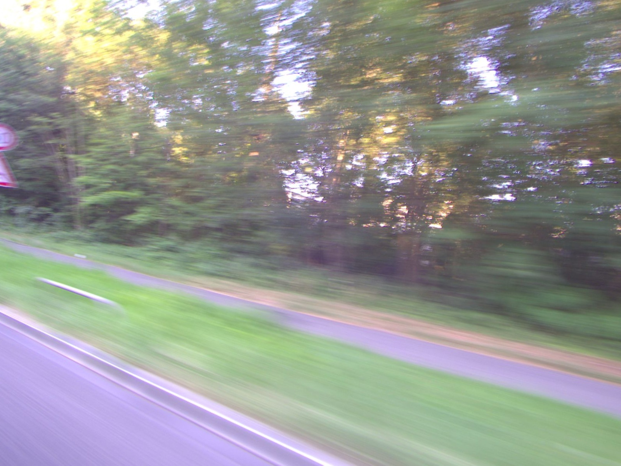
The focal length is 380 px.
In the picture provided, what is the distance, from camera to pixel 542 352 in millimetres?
6757

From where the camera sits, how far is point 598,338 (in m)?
7.35

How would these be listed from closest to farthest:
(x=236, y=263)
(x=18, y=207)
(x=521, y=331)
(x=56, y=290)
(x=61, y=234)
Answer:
(x=56, y=290), (x=521, y=331), (x=236, y=263), (x=61, y=234), (x=18, y=207)

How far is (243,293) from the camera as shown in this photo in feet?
32.3

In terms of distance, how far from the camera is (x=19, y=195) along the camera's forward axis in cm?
2396

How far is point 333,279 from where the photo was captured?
1134 centimetres

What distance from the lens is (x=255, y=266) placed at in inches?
506

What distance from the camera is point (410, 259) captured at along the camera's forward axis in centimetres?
1252

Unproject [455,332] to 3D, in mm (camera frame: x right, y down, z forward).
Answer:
(2912, 1919, 7607)

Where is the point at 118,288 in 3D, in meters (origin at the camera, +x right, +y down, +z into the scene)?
(-3.71, 1.04, 7.41)

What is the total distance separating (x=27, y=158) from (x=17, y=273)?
54.8ft

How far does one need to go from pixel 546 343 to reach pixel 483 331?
1.12 metres

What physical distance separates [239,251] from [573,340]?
1159 cm

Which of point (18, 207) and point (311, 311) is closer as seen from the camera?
point (311, 311)

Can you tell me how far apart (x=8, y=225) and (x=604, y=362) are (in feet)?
85.3

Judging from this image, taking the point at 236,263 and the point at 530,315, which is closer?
the point at 530,315

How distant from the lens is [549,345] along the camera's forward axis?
23.2 ft

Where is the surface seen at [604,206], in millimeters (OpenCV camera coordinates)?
(5001, -429, 6471)

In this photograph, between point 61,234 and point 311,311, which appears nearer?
point 311,311

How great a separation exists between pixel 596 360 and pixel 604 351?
71 cm

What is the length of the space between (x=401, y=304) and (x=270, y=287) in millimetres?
3633

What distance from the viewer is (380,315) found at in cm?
840

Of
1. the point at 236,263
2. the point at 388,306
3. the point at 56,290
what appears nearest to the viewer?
the point at 56,290
